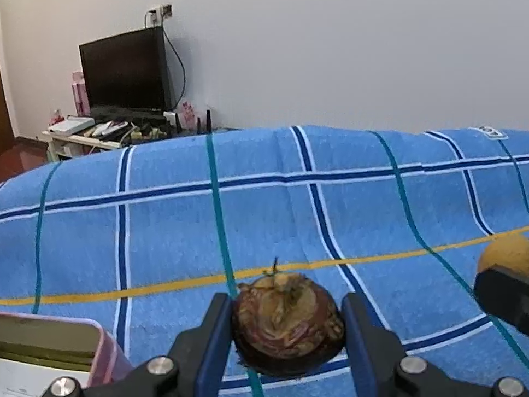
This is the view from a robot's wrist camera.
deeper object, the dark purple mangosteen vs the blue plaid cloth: blue plaid cloth
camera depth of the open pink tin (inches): 5
